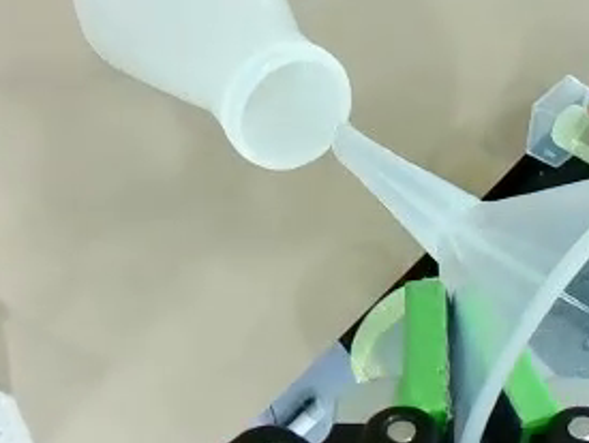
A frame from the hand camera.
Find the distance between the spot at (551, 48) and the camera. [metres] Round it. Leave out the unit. 0.54
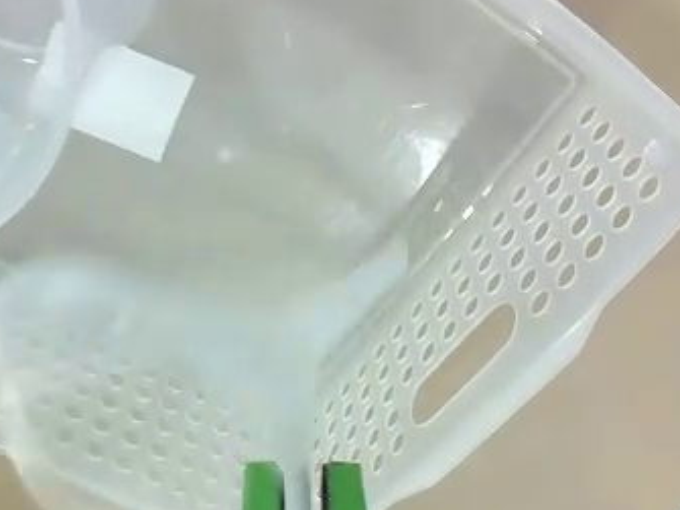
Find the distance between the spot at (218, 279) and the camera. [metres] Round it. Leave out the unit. 0.28
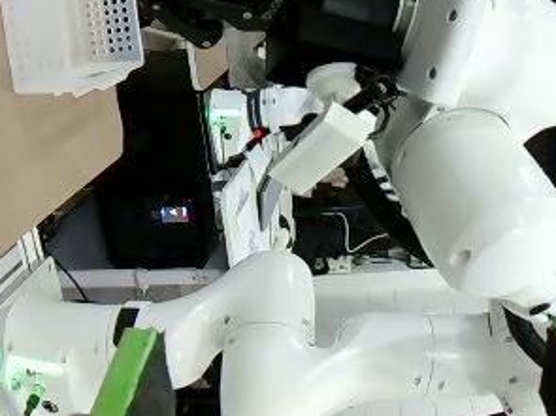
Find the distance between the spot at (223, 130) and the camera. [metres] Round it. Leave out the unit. 1.93
